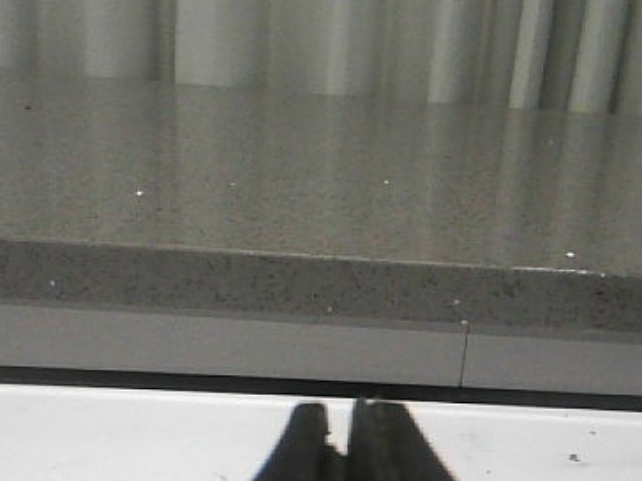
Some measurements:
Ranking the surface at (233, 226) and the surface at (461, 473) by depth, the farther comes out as the surface at (233, 226).
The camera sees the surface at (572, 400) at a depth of 56 centimeters.
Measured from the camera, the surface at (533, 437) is 52 centimeters away.
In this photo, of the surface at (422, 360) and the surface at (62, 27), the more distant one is the surface at (62, 27).
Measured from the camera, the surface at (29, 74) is 108 centimeters away.
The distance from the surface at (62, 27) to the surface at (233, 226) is 64 centimeters.
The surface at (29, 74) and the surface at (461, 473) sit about 81 centimeters from each other.
